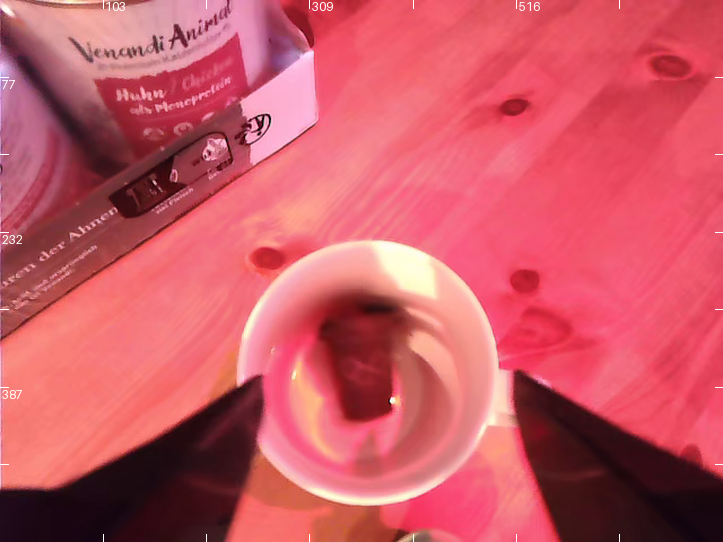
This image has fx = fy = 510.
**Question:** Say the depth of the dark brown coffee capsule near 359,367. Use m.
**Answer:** 0.217 meters.

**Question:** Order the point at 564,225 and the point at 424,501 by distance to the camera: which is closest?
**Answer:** The point at 424,501.

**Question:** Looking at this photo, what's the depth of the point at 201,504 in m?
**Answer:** 0.093 meters.

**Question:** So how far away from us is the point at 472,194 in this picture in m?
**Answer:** 0.274 meters.

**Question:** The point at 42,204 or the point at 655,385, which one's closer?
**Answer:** The point at 42,204.

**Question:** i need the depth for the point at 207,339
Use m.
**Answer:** 0.236 meters.

